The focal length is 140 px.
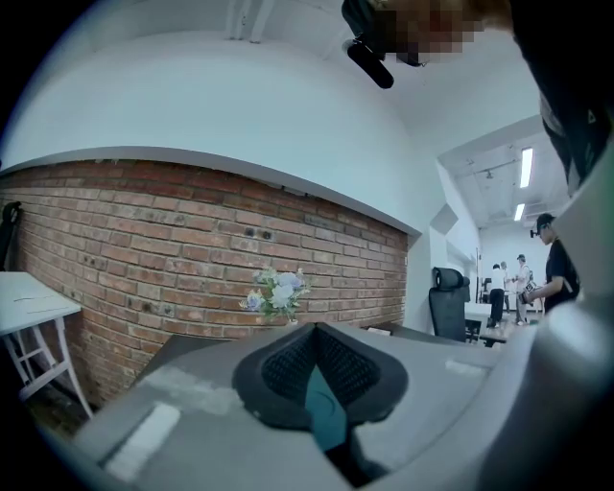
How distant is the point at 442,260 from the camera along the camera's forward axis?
901 mm

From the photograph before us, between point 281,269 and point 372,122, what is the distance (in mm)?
1116

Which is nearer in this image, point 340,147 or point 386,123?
point 340,147

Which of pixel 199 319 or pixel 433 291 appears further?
pixel 433 291

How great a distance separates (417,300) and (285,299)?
3.154 feet

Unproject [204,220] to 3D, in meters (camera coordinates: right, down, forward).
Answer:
(-0.398, -0.103, 0.473)

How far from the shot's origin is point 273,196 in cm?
60.0

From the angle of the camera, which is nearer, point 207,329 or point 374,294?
point 207,329

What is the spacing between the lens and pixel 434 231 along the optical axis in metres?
0.88

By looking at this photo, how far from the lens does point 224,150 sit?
0.40 m

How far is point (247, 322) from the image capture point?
1.647ft

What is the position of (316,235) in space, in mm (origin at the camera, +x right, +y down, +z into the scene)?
(29, -55, 671)

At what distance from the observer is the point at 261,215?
0.57m

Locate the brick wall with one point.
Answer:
[144,249]

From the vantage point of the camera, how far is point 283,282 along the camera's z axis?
0.43 metres

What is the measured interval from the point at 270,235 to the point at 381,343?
1.830ft

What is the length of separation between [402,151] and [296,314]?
4.263 ft

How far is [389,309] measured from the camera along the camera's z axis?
2.795 feet
